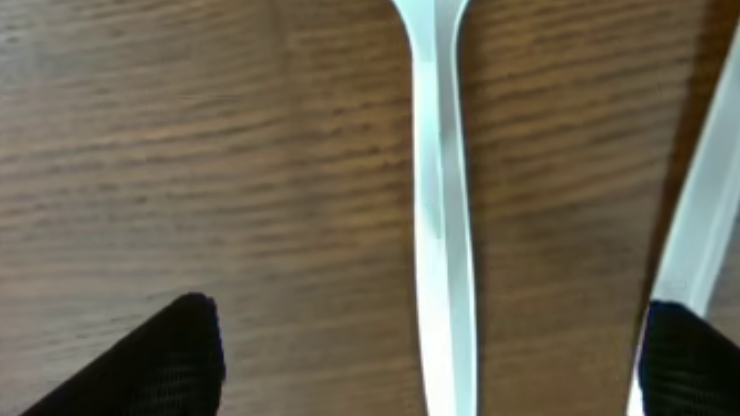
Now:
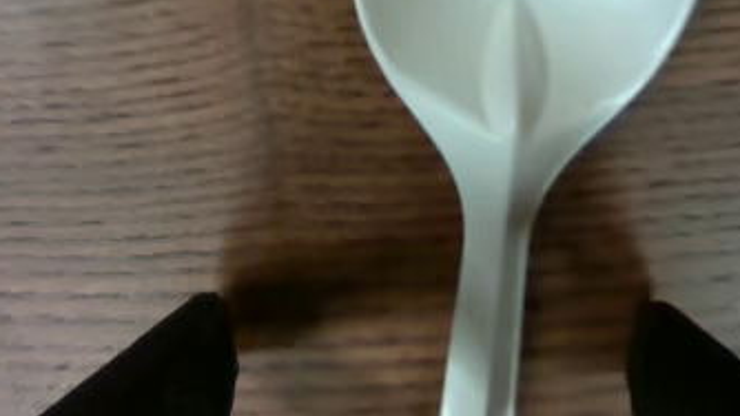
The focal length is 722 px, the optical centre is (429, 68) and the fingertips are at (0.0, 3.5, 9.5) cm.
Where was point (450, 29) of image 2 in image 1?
out of view
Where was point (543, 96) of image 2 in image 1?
out of view
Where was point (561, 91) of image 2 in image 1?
out of view
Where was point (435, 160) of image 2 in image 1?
[388, 6]
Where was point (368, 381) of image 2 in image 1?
[361, 185]
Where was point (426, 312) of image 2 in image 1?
[397, 126]
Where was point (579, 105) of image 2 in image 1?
out of view
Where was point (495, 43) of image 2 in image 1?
out of view
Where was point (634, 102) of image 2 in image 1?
out of view
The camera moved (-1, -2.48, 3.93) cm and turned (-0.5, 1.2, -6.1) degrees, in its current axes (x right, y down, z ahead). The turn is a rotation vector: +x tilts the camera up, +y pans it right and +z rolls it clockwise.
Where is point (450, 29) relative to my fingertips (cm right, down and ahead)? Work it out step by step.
In image 1: out of view, so can't triangulate
Depth: about 8.2 cm
Right of the camera = (x - centre x) * depth / focal length = (450 - 429) * 8.2 / 722 = 0.2 cm
Down from the camera = (y - centre y) * depth / focal length = (29 - 68) * 8.2 / 722 = -0.4 cm
From the fingertips = (right, down, depth) - fingertips = (0.2, -0.4, 8.2) - (0.0, 3.5, 9.5) = (0.2, -3.9, -1.3) cm
Would the fingertips close on that exact spot? no
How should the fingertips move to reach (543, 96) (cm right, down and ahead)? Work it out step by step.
In image 1: out of view, so can't triangulate
Depth: about 8.2 cm
Right of the camera = (x - centre x) * depth / focal length = (543 - 429) * 8.2 / 722 = 1.3 cm
Down from the camera = (y - centre y) * depth / focal length = (96 - 68) * 8.2 / 722 = 0.3 cm
From the fingertips = (right, down, depth) - fingertips = (1.3, 0.3, 8.2) - (0.0, 3.5, 9.5) = (1.3, -3.2, -1.3) cm
Would the fingertips close on that exact spot? no
